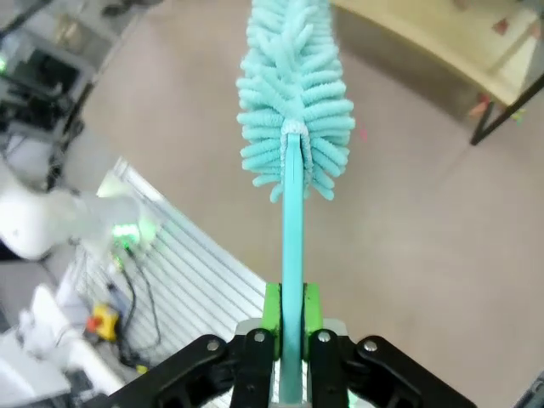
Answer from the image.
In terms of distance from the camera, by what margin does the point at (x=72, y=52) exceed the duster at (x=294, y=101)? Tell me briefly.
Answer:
It's 138.7 centimeters deeper.
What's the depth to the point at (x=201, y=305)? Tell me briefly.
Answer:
70.1 centimeters or so.
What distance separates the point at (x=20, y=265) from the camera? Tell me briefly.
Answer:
I'd say 178.7 centimeters.
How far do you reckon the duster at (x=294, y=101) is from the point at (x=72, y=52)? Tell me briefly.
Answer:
roughly 215.9 centimeters
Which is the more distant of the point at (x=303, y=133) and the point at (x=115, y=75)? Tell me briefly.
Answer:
The point at (x=115, y=75) is the farther one.
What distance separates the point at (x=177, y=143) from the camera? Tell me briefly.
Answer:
Looks like 57.9 centimeters.
